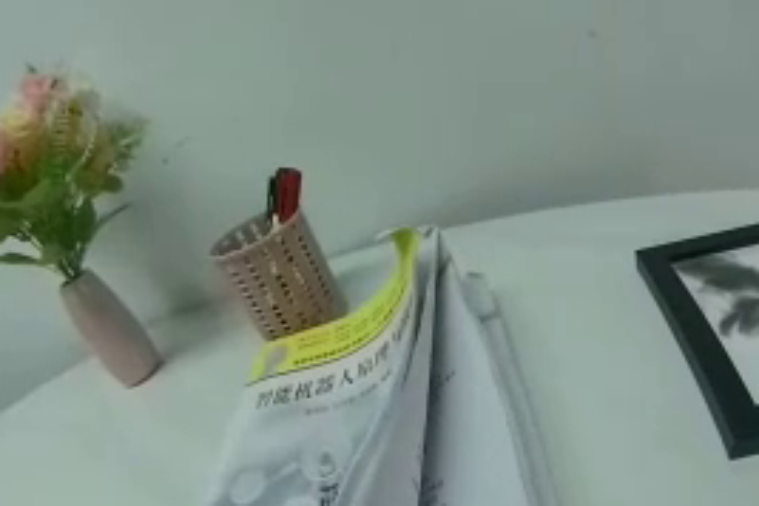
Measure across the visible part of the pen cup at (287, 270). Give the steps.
Actual span ≈ 7.5 cm
Opposite edges: (239, 295), (320, 254)
Span in pixels = √((320 − 239)² + (295 − 254)²) = 91 px
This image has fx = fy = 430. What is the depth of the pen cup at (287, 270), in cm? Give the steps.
Depth = focal length × actual span / span in pixels = 430 × 7.5 / 91 = 35.4 cm
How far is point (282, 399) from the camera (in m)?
0.28
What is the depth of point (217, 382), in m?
0.38
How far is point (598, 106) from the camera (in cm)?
36.7
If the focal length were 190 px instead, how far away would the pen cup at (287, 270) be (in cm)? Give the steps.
Depth = focal length × actual span / span in pixels = 190 × 7.5 / 91 = 15.7 cm
